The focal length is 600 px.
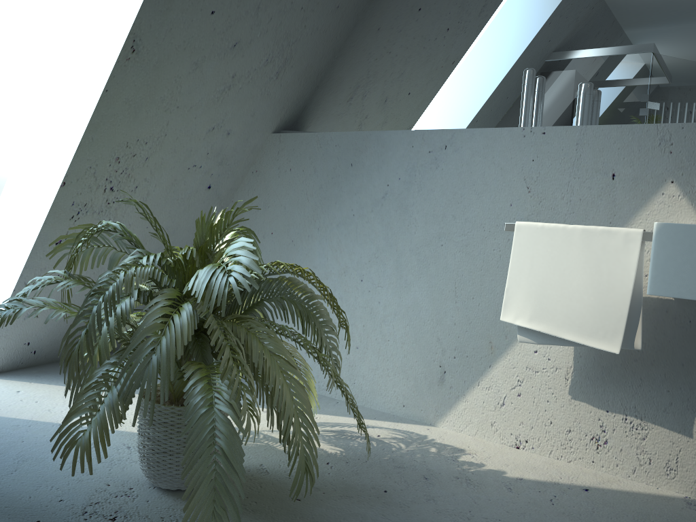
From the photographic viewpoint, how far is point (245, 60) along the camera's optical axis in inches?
99.2

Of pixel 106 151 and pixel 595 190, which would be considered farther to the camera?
pixel 106 151

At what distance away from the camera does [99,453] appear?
1318mm

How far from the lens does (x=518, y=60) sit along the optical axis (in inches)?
94.0

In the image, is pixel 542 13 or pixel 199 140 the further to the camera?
pixel 199 140

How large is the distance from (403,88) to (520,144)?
0.66 metres

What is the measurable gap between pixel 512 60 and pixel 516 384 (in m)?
1.27

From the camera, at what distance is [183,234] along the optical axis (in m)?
3.06

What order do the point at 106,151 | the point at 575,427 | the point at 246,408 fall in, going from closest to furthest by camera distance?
the point at 246,408 < the point at 575,427 < the point at 106,151

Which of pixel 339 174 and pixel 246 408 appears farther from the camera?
pixel 339 174

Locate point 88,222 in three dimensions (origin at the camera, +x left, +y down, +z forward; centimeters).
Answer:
(111, -16, 258)

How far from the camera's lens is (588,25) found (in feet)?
7.34

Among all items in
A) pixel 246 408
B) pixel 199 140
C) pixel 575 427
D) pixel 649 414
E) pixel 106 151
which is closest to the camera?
pixel 246 408

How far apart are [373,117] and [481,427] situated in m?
1.43

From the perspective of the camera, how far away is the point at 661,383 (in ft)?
6.67

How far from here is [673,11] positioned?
2.08 metres

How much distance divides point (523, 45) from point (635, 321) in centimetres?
116

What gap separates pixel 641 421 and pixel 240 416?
1441 millimetres

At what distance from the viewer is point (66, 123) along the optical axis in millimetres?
2311

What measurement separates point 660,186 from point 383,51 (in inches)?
52.7

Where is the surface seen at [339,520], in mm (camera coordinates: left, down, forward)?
(24, 733, 1703)

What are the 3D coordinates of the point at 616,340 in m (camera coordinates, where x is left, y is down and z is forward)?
(-0.85, 0.25, 1.92)

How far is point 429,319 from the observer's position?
2.51 m
